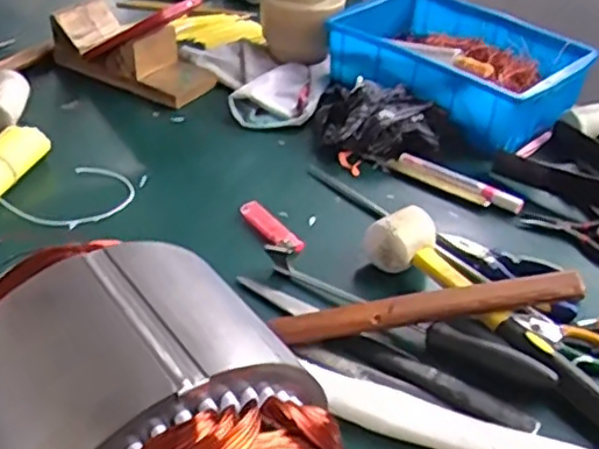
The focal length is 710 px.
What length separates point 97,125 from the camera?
2.721 feet

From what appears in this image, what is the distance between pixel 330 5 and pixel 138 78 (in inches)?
10.93

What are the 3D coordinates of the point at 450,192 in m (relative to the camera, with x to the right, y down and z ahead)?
(0.162, -0.034, 0.755)

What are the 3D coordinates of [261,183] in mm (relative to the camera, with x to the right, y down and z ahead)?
(-40, -43, 752)

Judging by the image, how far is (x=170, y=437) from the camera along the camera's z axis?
285 millimetres

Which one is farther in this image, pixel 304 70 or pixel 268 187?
pixel 304 70

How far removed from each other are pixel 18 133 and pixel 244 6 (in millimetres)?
549

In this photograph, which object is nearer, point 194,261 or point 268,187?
point 194,261

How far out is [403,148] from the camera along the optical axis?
31.60 inches

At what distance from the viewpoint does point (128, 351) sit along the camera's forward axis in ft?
0.986

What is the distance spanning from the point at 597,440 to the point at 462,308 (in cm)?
13.8

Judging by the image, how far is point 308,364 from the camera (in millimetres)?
533

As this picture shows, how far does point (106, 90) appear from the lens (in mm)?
905

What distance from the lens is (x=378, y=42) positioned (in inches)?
34.30

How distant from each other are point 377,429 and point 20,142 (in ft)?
1.530

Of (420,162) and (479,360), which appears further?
(420,162)

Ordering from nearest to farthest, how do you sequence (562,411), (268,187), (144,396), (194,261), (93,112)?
(144,396), (194,261), (562,411), (268,187), (93,112)

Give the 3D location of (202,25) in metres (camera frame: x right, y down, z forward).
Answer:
(-0.144, -0.299, 1.076)

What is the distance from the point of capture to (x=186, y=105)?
2.874 feet

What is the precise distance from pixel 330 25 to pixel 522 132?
27.8 cm

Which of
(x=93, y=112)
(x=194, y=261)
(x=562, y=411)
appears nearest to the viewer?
(x=194, y=261)

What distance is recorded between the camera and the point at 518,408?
53.3 cm

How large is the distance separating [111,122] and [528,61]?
20.47 inches
